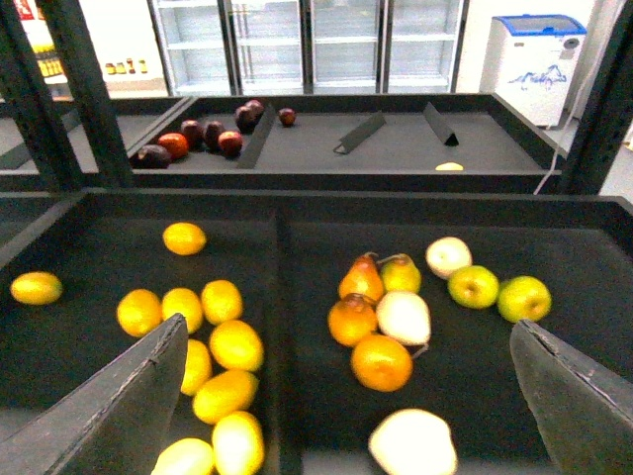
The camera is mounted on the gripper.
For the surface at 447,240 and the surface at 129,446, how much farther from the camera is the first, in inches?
26.0 inches
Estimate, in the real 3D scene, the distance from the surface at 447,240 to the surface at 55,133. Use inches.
34.6 inches
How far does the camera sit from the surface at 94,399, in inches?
2.7 inches
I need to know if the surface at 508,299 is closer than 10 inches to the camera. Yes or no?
No
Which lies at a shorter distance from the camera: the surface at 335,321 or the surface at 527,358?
The surface at 527,358
